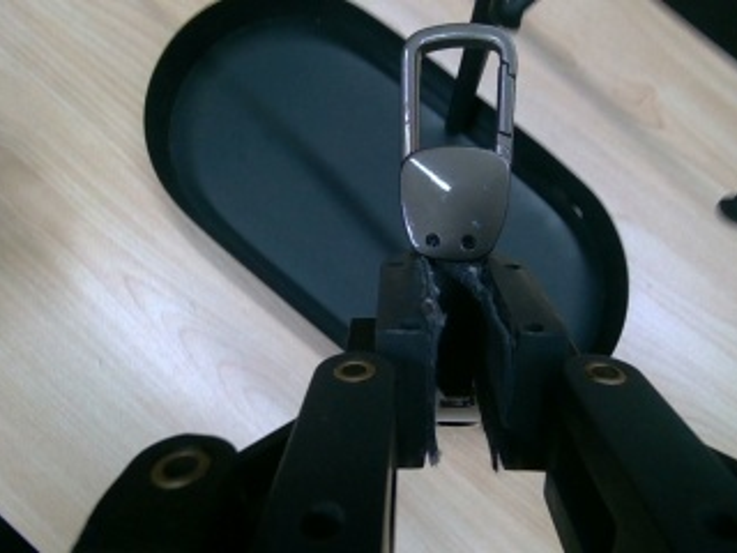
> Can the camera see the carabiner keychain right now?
Yes
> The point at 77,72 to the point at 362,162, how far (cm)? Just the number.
18.4
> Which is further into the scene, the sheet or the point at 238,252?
No sheet in this image
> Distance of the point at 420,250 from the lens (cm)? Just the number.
10.9
